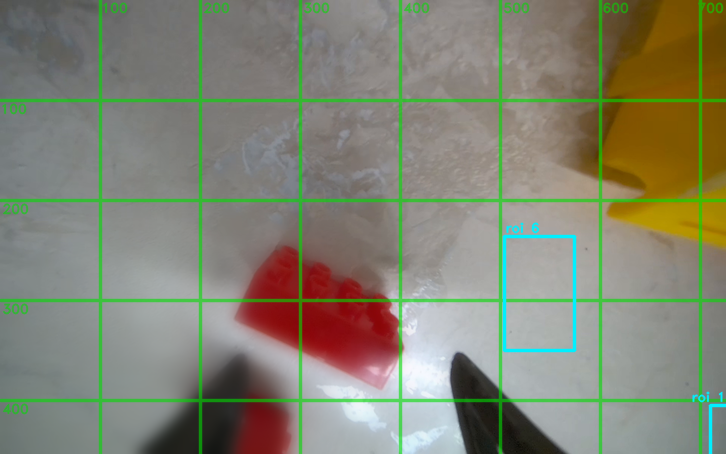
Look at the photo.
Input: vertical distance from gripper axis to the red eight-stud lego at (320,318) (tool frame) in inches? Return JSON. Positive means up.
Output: {"up_in": 0.4}
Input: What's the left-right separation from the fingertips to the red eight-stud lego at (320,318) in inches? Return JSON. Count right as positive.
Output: {"right_in": -0.4}
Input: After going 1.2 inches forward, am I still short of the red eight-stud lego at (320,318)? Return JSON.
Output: {"value": false}
